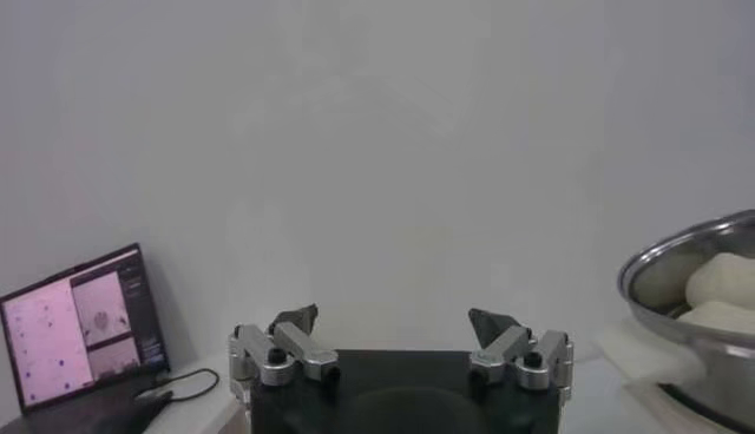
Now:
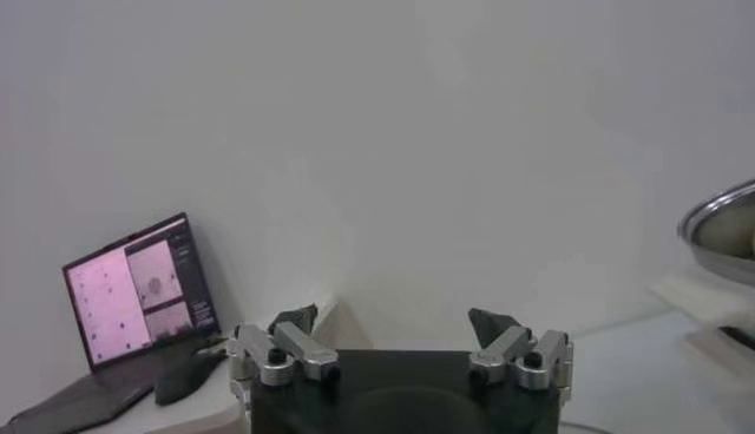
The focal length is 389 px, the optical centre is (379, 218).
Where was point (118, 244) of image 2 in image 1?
[63, 275]
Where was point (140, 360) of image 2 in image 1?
[79, 401]
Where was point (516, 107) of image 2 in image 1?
[473, 150]
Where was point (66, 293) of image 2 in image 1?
[2, 327]
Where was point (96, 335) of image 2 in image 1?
[30, 374]
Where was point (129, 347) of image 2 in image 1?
[67, 387]
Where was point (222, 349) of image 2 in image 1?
[168, 390]
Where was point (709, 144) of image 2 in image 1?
[650, 192]
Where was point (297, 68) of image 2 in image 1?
[261, 103]
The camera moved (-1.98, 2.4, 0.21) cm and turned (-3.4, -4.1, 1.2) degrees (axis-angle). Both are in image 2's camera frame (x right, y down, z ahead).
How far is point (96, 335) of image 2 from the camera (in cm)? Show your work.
Same point in image 1: (30, 374)
Lens distortion: small
Corrected for the turn = (30, 374) rotated by (3.4, 4.1, -1.2) degrees = (87, 346)
Disparity in y = 346 - 335 = 11 px
Pixels from centre = 346 - 218 = 128 px
Depth = (focal length * move down - pixels from centre * move ahead) / disparity = (389 * 2.4 - 128 * 0.21) / 11 = (933.6 - 26.88) / 11 = 906.72 / 11 = 82.4 cm
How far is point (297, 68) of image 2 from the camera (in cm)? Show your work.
Same point in image 1: (261, 103)
Lens distortion: small
Corrected for the turn = (261, 103) rotated by (3.4, 4.1, -1.2) degrees = (286, 82)
Disparity in y = 82 - 68 = 14 px
Pixels from centre = 82 - 218 = -136 px
Depth = (focal length * move down - pixels from centre * move ahead) / disparity = (389 * 2.4 - (-136) * 0.21) / 14 = (933.6 - (-28.56)) / 14 = 962.16 / 14 = 68.7 cm
